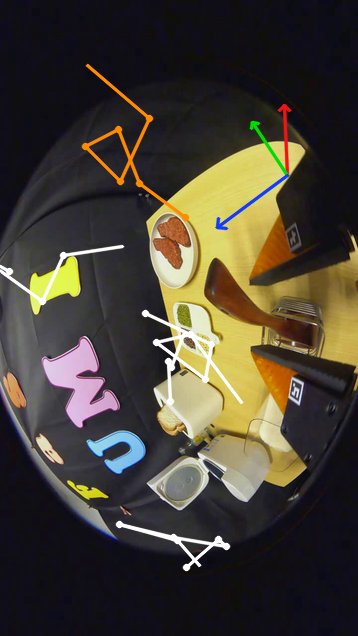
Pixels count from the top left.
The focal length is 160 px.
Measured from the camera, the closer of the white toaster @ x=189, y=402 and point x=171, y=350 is the white toaster @ x=189, y=402.
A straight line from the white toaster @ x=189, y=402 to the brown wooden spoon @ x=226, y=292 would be 434 millimetres long.
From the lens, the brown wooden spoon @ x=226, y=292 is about 102 millimetres away.
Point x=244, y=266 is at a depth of 252 millimetres.
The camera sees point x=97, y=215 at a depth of 468 millimetres.
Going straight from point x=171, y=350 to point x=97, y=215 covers 720 millimetres.
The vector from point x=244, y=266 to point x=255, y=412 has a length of 380 millimetres.
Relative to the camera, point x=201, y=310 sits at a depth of 392 millimetres.
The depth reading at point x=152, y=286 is 653 millimetres.
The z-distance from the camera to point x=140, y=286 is 623 millimetres.
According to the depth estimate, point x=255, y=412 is 341 millimetres from the camera.
